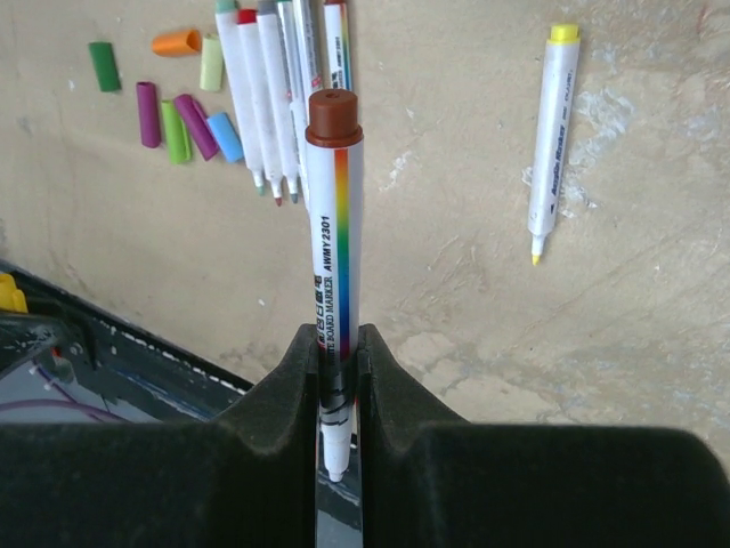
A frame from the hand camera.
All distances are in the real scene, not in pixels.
distance from point (53,184) to point (50,115) is roughly 6.8 centimeters
Relative to the camera, point (610,148) sits at a depth of 22.3 centimeters.
Point (45,394) appears at a camera distance of 65.1 centimeters.
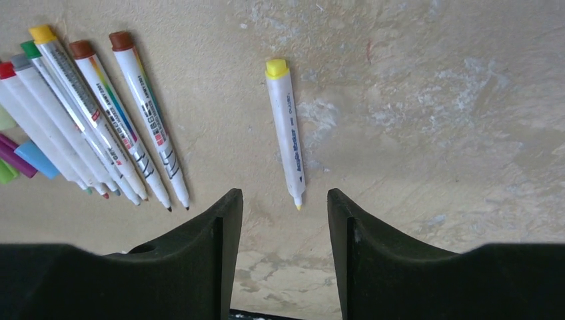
distance from point (196,275) to point (269,58) is roughly 11.5 centimeters
Relative to the camera, point (488,216) sits at a depth of 20.5 centimeters.
Point (474,211) appears at a camera distance of 20.3 centimeters.
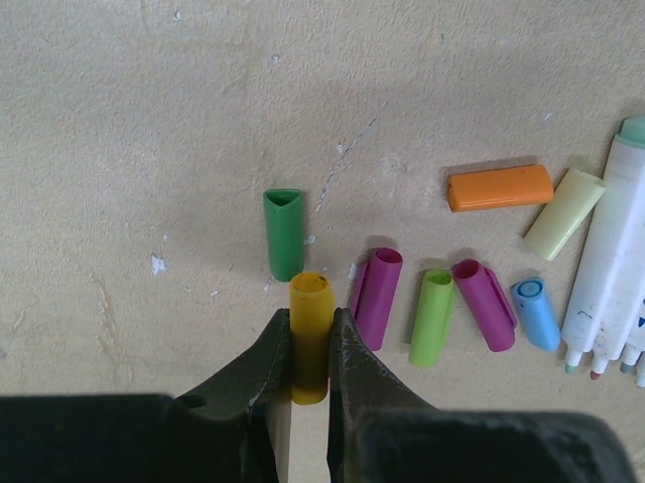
distance from point (351,126) to point (69,78) is roughly 8.1 centimeters
Relative to the camera, point (66,187) sits at a depth of 14.2 centimeters.
Point (351,126) appears at a camera distance of 13.1 centimeters.
